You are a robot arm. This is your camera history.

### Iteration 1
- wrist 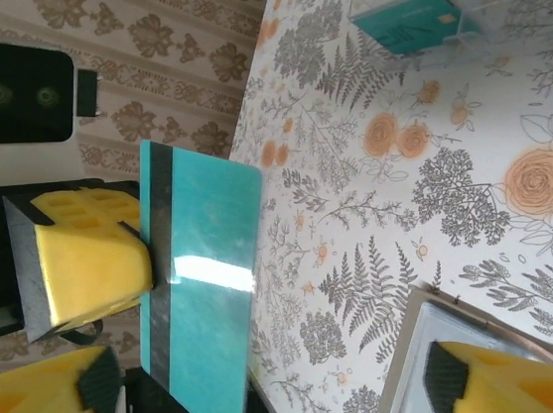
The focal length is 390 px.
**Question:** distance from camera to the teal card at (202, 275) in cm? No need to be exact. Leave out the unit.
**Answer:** 11

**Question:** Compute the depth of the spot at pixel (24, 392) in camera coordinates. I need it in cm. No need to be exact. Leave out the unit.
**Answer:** 7


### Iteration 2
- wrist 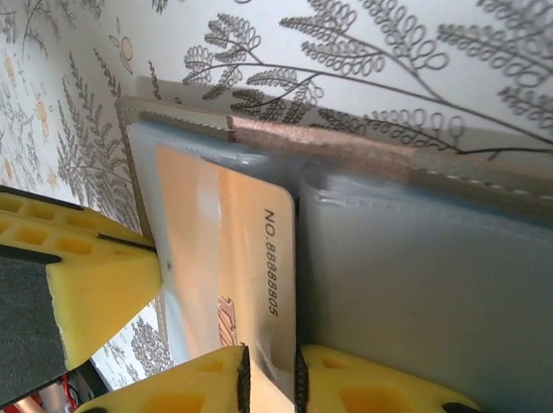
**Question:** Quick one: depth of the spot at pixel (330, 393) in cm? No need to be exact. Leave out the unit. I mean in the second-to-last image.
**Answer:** 36

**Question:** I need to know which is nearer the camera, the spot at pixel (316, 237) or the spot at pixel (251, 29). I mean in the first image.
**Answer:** spot at pixel (316, 237)

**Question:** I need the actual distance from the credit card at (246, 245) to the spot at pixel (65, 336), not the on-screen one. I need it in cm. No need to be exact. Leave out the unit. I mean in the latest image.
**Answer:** 7

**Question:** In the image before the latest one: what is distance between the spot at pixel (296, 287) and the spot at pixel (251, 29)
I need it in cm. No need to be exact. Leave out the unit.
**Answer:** 49

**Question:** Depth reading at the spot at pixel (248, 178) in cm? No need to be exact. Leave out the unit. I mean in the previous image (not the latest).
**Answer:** 8

